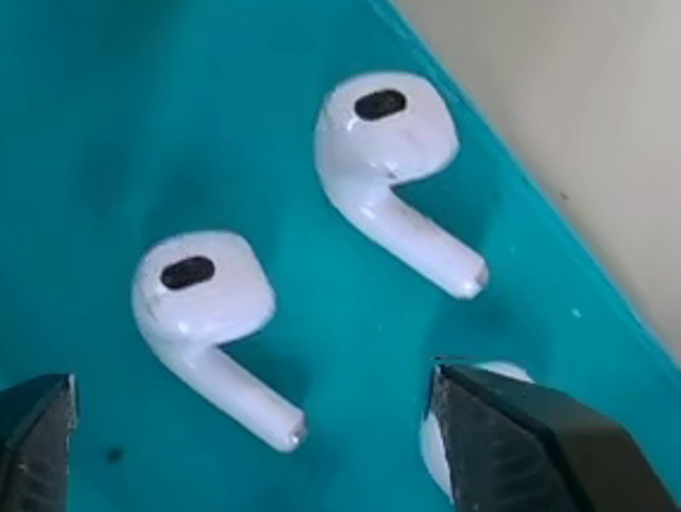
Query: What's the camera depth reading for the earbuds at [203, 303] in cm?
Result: 12.3
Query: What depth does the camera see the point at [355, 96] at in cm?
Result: 12.8
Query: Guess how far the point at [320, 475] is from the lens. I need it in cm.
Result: 14.1
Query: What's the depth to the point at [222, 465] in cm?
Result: 13.9
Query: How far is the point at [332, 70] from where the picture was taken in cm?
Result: 13.6
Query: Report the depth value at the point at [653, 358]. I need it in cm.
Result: 14.6
